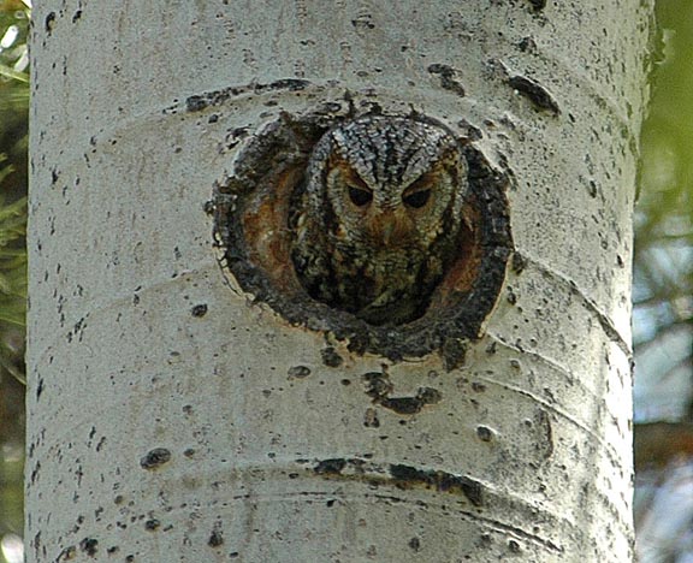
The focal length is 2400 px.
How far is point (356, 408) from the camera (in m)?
0.80
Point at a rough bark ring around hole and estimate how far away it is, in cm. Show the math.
Pixel: (278, 227)
Edges: (215, 191), (499, 288)
Span in pixels = sqrt((499 - 215)^2 + (288 - 191)^2) = 300 px
Real span: about 10.4 cm
Distance = focal length * real span / span in pixels = 2400 * 10.4 / 300 = 83.2 cm
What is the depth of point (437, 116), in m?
0.83
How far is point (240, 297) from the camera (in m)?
0.82
